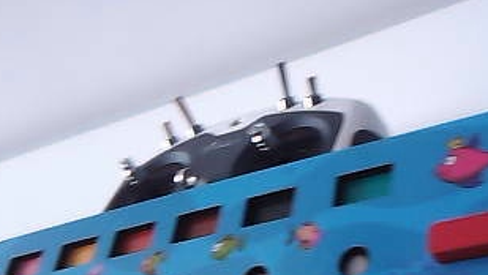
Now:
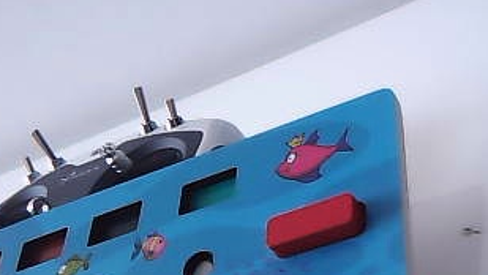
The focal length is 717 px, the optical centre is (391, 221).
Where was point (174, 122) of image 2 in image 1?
[313, 100]
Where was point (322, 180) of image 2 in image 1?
[484, 188]
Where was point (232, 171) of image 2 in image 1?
[387, 167]
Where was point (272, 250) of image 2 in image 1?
[433, 256]
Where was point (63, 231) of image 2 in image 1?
[216, 209]
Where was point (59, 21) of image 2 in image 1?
out of view
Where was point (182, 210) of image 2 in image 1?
[336, 202]
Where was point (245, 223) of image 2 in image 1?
[401, 223]
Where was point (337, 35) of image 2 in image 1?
[459, 7]
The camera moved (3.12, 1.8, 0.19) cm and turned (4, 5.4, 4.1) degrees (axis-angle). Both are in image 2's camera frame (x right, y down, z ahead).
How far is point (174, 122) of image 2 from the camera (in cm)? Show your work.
Match in image 1: (313, 100)
Lens distortion: small
Without the rotation = (313, 100) rotated by (-4, -5.4, -4.1) degrees = (238, 158)
Disparity in x = 238 - 174 = 64 px
Pixels from centre = 238 - 391 = -153 px
Depth = (focal length * move right - pixels from centre * move ahead) / disparity = (717 * 3.12 - (-153) * 0.19) / 64 = (2237.04 - (-29.07)) / 64 = 2266.11 / 64 = 35.4 cm
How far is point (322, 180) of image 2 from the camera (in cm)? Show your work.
Match in image 1: (484, 188)
Lens distortion: small
Without the rotation = (484, 188) rotated by (-4, -5.4, -4.1) degrees = (415, 234)
Disparity in x = 415 - 322 = 93 px
Pixels from centre = 415 - 391 = 24 px
Depth = (focal length * move right - pixels from centre * move ahead) / disparity = (717 * 3.12 - 24 * 0.19) / 93 = (2237.04 - 4.56) / 93 = 2232.48 / 93 = 24.0 cm
